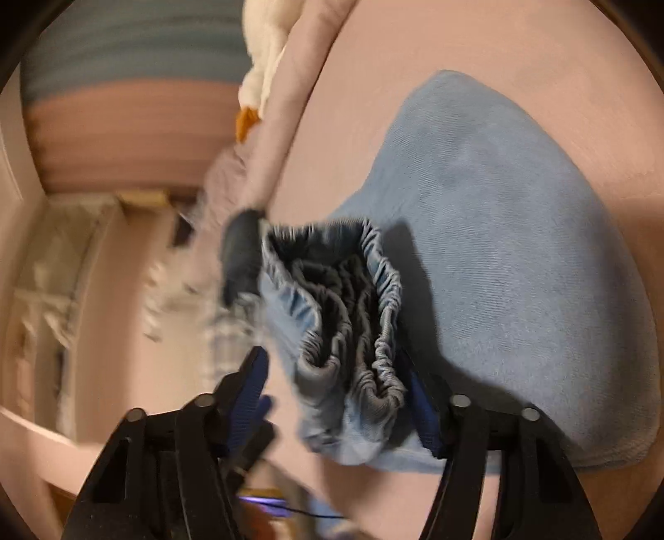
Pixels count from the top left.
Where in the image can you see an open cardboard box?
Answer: open cardboard box not found
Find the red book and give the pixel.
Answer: red book not visible
